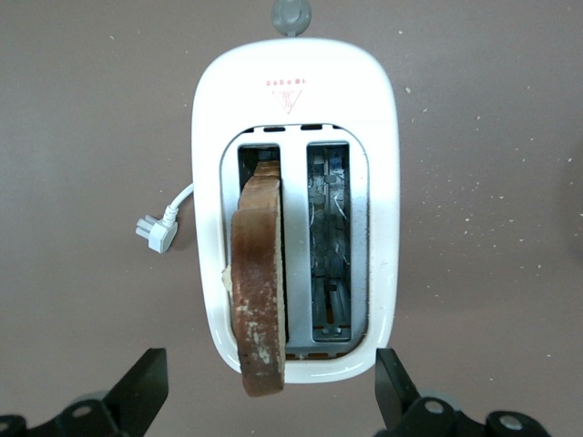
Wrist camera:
Camera-to-point (532, 183) range? 36.4 cm.
Estimate how far from the lens point (3, 119) is. 37.7 cm.
The bread slice at (257, 291) is how far from the camera? 14.7 cm.
Now determine: the toaster at (291, 101) or point (473, 251), which is farther from the camera? Point (473, 251).
Say the depth of point (106, 256). 40.1 cm.
Could you tell me how far apart the bread slice at (257, 291) and the toaster at (291, 101) really are? 11.4 cm.
